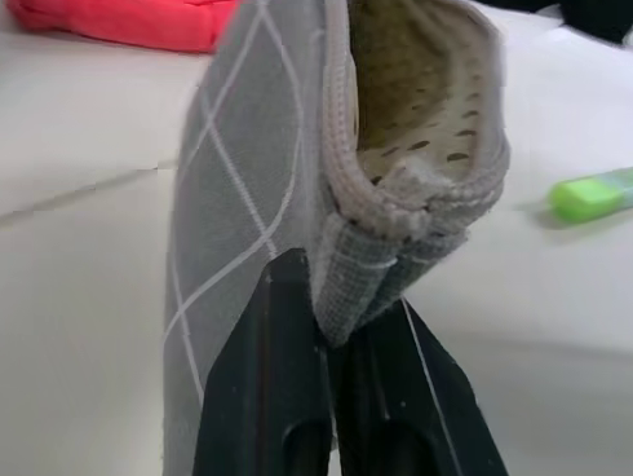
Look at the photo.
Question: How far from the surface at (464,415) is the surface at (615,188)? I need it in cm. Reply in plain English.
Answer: Measured point to point, the surface at (615,188) and the surface at (464,415) are 37.1 cm apart.

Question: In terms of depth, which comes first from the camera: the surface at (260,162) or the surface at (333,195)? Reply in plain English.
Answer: Between the surface at (260,162) and the surface at (333,195), the one that comes first in depth is the surface at (333,195).

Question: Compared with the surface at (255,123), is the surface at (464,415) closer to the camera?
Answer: Yes.

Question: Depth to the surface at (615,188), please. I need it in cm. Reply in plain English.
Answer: The surface at (615,188) lies at roughly 37.3 cm from the camera.

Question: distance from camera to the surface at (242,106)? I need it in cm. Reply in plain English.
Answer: The photo places the surface at (242,106) at a depth of 13.2 cm.

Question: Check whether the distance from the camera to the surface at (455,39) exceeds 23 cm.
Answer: No.

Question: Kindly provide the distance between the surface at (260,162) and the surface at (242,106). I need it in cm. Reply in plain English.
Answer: distance from the surface at (260,162) to the surface at (242,106) is roughly 2.1 cm

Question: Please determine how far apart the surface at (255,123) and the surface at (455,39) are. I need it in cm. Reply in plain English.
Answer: Between the surface at (255,123) and the surface at (455,39), the distance is 5.1 cm.

